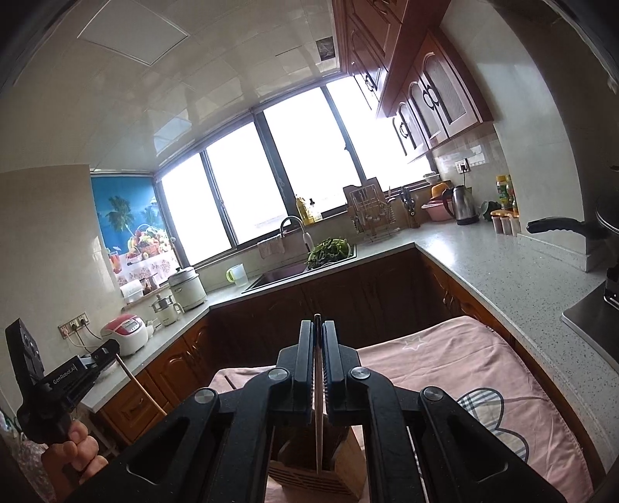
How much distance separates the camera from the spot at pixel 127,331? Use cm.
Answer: 102 cm
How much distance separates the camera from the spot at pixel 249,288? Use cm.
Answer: 165 cm
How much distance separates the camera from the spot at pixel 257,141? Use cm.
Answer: 197 cm
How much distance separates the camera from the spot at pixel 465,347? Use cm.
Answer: 43 cm
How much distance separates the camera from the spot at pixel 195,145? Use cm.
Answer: 201 cm
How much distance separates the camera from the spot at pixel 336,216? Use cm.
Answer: 184 cm
